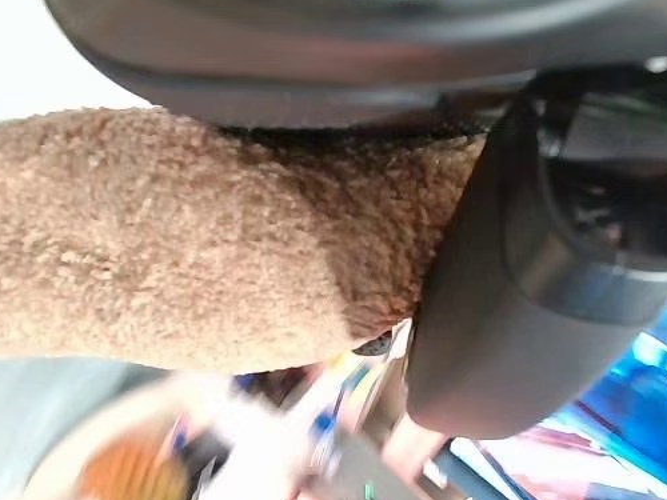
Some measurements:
What's the distance from my viewpoint to the spot at x=367, y=184? Report lengths in metres.
Answer:
Roughly 0.082 m
Please report the distance between the lens and the spot at x=559, y=367. Report lengths in metres.
Answer:
Roughly 0.064 m
Between the spot at x=287, y=354 and the spot at x=559, y=367, what's the distance? Report lengths in metres.
Answer:
Roughly 0.058 m
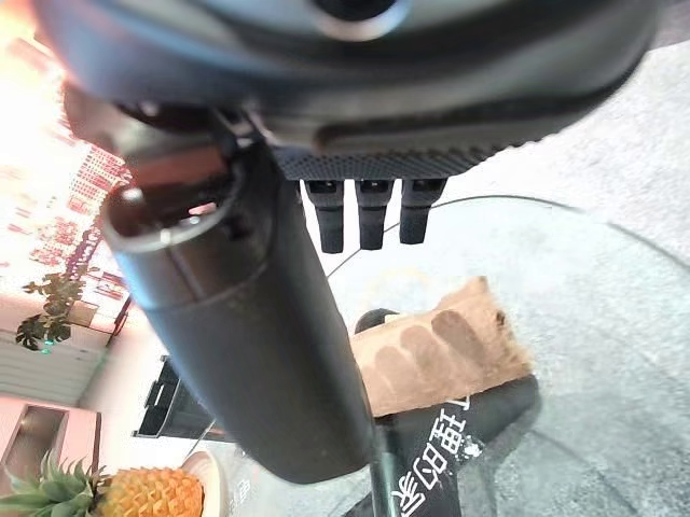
What's the distance from my viewpoint to the spot at x=569, y=318? Report lengths in metres.
Answer:
Roughly 0.548 m
Please report the distance between the lens and the spot at x=330, y=321. Report lengths in metres.
Answer:
Roughly 0.082 m
Between the spot at x=330, y=321 and the spot at x=540, y=483, what's the distance? Report lengths in metres.
Answer:
Roughly 0.587 m
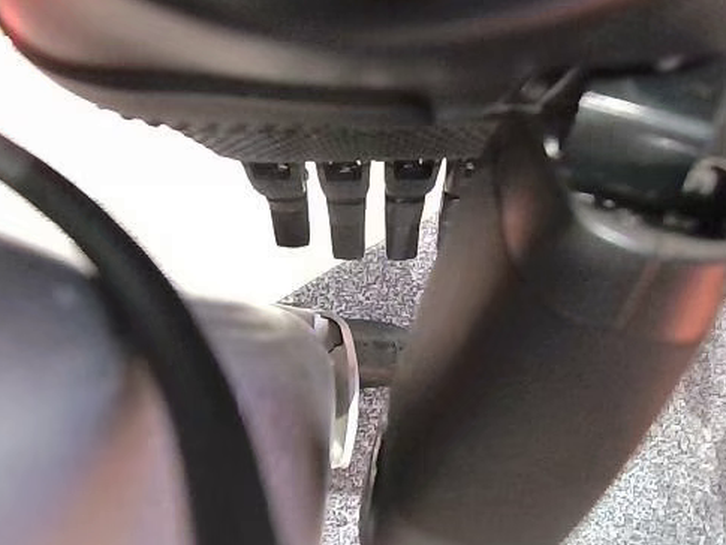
What's the distance from my viewpoint to the spot at x=168, y=265? Report lengths in metres.
Answer:
Roughly 0.505 m
Please report the distance between the lens and the spot at x=446, y=494. Report lengths in metres.
Answer:
Roughly 0.077 m
Between the spot at x=446, y=494 and the spot at x=168, y=265, what's the distance? Report lengths in metres.
Answer:
Roughly 0.488 m
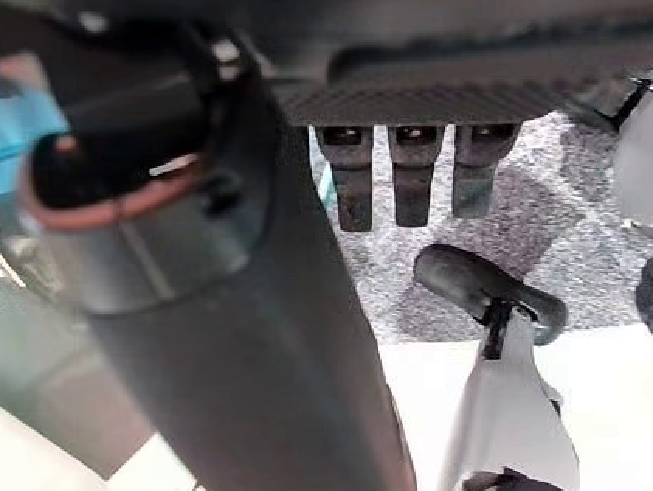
What's the distance from my viewpoint to the spot at x=357, y=78? Report lengths in metres.
Answer:
Roughly 0.064 m
Please report the distance between the lens and the spot at x=478, y=181. Report lengths in metres.
Answer:
Roughly 0.146 m
Between the spot at x=369, y=66 and the spot at x=453, y=463, what's the distance? Report lengths in metres.
Answer:
Roughly 0.362 m
